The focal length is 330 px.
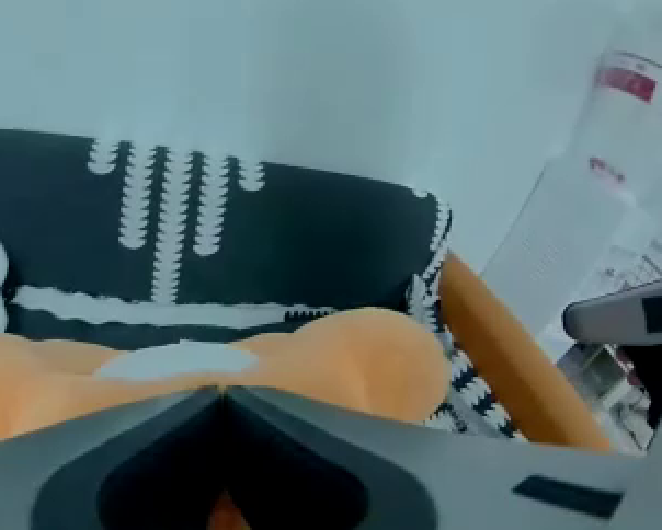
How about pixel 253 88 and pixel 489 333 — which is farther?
pixel 489 333

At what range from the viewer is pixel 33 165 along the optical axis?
367mm

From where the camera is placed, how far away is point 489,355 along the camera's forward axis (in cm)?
67.2

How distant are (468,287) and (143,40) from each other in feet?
2.60

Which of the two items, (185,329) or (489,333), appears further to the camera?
(489,333)

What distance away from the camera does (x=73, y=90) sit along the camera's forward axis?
37.7cm

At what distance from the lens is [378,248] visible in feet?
2.36

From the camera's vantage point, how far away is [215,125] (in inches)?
20.44

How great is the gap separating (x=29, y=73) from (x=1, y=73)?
54 millimetres

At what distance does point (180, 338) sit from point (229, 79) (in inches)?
17.79

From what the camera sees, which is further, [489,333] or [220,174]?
[489,333]

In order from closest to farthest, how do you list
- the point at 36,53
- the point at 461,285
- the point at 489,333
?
1. the point at 36,53
2. the point at 489,333
3. the point at 461,285

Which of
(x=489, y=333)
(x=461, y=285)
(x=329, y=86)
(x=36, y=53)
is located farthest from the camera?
(x=461, y=285)

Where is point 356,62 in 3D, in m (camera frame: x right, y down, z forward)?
(0.064, -0.357, 0.549)

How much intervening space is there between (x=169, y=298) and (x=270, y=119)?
1.245 ft

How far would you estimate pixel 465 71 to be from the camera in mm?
644

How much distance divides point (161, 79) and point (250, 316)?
46.3 cm

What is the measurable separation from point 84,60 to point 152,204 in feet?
0.88

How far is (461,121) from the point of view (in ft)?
2.35

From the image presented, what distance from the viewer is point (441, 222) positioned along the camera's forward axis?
77.9 cm

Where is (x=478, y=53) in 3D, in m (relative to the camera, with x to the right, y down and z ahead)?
(0.334, -0.419, 0.630)

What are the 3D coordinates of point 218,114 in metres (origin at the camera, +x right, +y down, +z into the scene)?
(-0.182, -0.260, 0.510)

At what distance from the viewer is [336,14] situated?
482 millimetres
